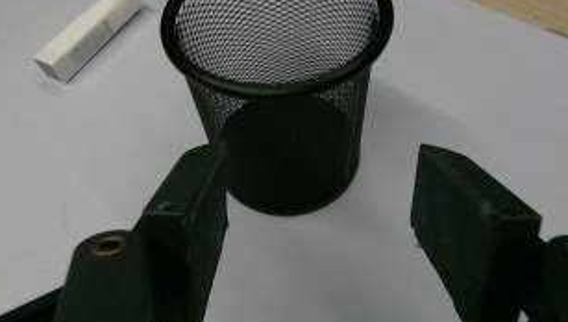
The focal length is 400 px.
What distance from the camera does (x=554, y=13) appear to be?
0.28 meters

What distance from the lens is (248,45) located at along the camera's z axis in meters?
0.20

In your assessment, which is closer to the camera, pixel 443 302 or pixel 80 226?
pixel 443 302

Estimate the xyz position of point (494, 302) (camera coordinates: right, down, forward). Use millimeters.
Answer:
(38, 26, 74)

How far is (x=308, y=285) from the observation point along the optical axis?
0.20 meters

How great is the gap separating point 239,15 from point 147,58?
0.12 metres

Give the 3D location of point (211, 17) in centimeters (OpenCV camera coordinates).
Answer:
(-3.3, -6.6, 18.2)

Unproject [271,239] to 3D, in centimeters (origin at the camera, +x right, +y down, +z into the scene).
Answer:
(-0.7, 4.0, 20.9)

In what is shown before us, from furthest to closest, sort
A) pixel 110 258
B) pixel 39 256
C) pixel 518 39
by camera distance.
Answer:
pixel 518 39 > pixel 39 256 > pixel 110 258

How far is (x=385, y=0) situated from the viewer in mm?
152

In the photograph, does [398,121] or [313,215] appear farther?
[398,121]

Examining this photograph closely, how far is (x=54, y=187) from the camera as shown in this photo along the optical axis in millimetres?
232

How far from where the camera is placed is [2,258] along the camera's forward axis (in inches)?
8.33

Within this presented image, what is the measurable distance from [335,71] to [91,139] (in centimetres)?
17.6

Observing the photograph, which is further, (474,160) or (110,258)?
(474,160)

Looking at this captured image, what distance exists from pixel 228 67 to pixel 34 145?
141 mm

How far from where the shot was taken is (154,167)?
235mm

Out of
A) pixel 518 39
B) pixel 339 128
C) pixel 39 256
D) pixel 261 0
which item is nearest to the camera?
pixel 339 128

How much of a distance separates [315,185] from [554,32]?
0.706 feet

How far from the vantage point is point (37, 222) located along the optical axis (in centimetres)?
22.1

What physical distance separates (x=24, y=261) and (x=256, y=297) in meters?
0.12

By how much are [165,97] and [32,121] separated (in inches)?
3.46

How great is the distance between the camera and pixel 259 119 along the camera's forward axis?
0.510 feet
